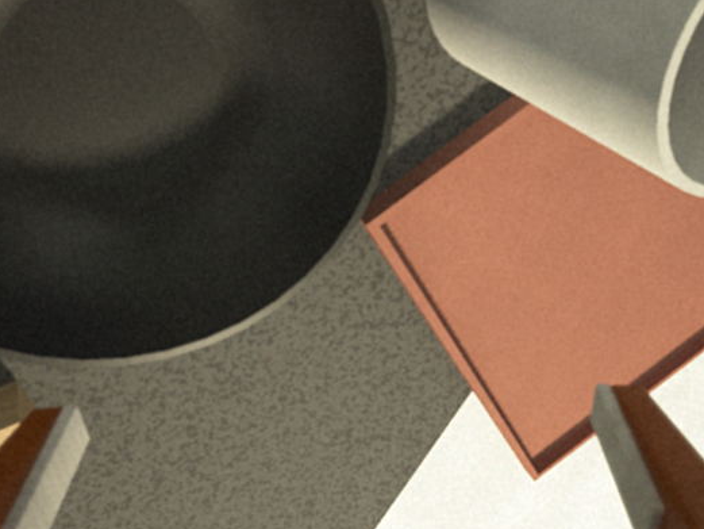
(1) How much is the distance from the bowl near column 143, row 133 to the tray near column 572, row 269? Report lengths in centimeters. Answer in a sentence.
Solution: The distance is about 22.2 centimetres.
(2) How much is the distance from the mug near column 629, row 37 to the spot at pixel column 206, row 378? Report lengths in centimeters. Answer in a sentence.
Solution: The distance is about 20.4 centimetres.
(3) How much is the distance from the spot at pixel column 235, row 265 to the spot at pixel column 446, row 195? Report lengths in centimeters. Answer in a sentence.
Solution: The distance is about 9.8 centimetres.
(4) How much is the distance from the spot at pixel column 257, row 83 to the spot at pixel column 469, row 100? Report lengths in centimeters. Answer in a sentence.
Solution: The distance is about 8.9 centimetres.
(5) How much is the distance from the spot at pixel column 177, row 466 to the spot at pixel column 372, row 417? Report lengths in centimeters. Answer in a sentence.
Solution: The distance is about 9.6 centimetres.
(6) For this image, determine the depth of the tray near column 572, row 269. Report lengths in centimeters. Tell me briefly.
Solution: Roughly 33.9 centimetres from the viewpoint.
